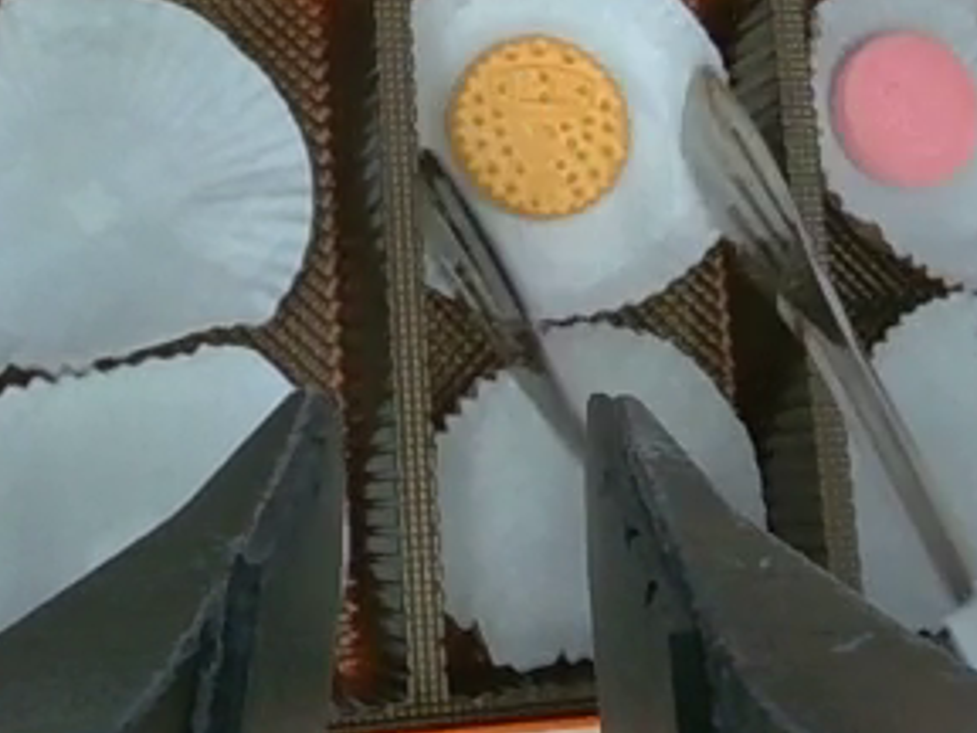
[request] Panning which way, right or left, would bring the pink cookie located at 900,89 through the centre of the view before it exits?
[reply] right
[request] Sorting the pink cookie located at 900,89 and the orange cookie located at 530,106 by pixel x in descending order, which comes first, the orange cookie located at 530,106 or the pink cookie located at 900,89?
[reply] the pink cookie
